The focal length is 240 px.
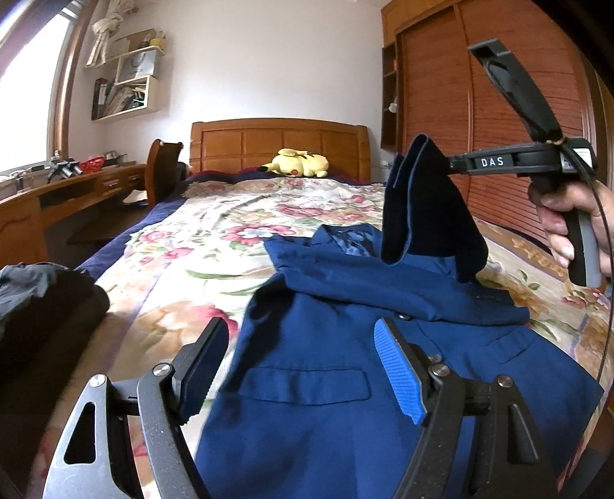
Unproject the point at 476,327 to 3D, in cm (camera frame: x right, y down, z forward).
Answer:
(26.3, 11.7, 29.6)

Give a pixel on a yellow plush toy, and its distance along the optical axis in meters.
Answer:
(299, 163), 1.607 meters

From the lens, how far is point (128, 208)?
118.1 cm

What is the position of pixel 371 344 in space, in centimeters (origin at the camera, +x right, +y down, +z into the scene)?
(7.9, 11.5, 27.7)

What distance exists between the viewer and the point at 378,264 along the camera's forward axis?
0.469 m

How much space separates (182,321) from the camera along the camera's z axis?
12.02 inches

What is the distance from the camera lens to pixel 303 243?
0.578 m

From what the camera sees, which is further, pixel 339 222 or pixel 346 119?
pixel 346 119

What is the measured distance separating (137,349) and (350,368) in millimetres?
265

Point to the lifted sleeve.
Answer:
[425, 208]

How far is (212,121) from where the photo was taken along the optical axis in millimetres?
1591

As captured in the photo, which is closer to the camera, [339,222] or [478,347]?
[478,347]

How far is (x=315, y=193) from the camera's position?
1.435 meters

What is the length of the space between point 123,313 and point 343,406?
350 millimetres

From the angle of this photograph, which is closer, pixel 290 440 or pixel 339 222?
pixel 290 440

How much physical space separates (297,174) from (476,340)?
4.946 feet

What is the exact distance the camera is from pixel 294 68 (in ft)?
5.280

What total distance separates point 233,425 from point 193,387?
0.144 m

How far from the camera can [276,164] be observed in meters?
1.573

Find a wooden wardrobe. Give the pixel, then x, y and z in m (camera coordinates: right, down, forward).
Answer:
(484, 124), at (0.867, -0.619, 0.840)

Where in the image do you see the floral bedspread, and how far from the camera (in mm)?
(212,247), 572 mm

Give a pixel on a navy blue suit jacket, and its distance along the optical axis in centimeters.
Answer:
(347, 389), 21.2 centimeters
